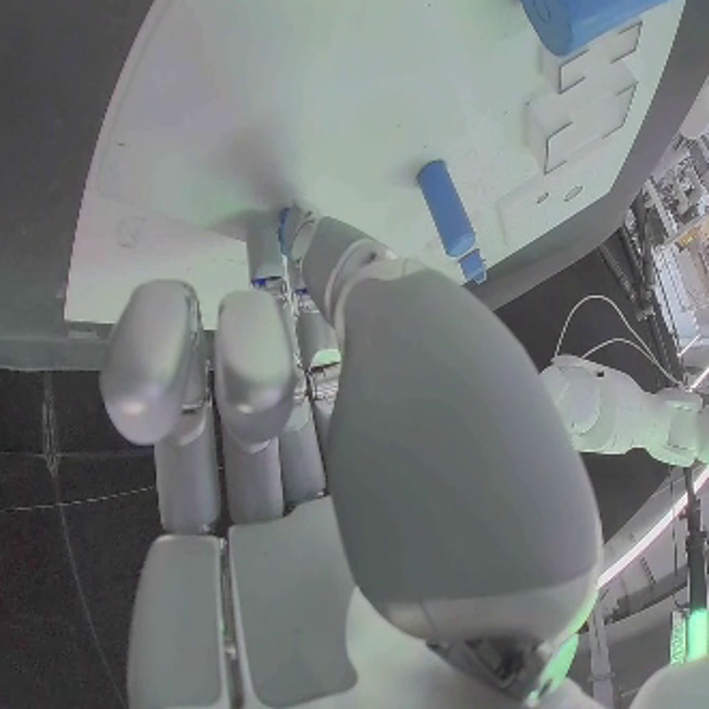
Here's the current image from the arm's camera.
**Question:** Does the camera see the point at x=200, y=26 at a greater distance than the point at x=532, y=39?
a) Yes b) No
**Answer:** b

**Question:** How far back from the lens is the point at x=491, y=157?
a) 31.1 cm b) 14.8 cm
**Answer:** b

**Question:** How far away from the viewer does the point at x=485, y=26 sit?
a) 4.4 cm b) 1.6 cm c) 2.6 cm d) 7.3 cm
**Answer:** d

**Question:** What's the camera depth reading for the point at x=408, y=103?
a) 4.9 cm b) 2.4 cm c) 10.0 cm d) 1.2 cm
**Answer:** c

